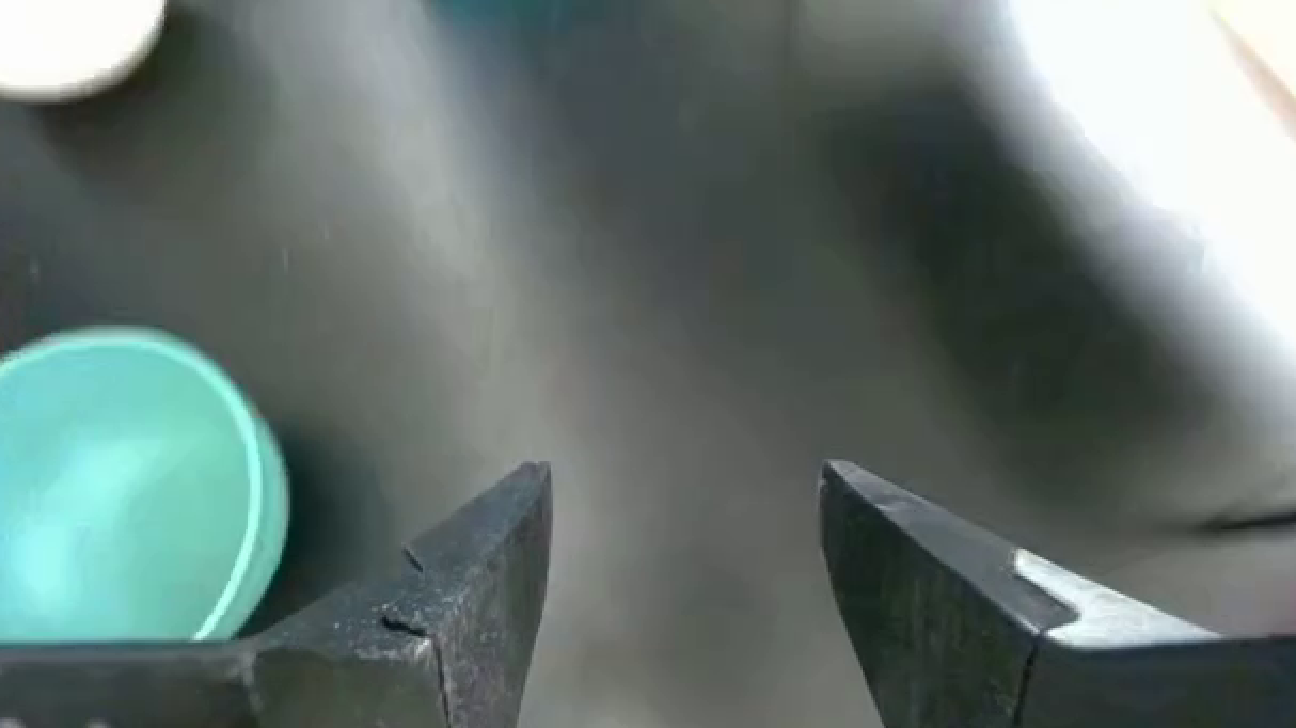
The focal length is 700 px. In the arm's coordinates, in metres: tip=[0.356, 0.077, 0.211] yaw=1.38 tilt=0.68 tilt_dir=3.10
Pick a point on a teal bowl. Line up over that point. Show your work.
Teal bowl: at (124, 498)
Spot straight below the gripper: (718, 574)
Offset right in the picture ≈ -0.277 m
Offset up in the picture ≈ 0.032 m
Picture right, in the arm's axes = (cos(yaw), sin(yaw)) = (cos(1.38), sin(1.38)) = (0.190, 0.982)
Picture up, in the arm's axes = (-sin(yaw), cos(yaw)) = (-0.982, 0.190)
Move = offset right × picture right + offset up × picture up = -0.277 × (0.190, 0.982) + 0.032 × (-0.982, 0.190) = (-0.084, -0.266) m
Goal = tip + move = (0.356, 0.077) + (-0.084, -0.266) = (0.272, -0.189) m
Distance to move = √((-0.084)² + (-0.266)²) = 0.279 m
Lined up before moving (within 0.02 m)? 0.279 ≥ 0.02, so no
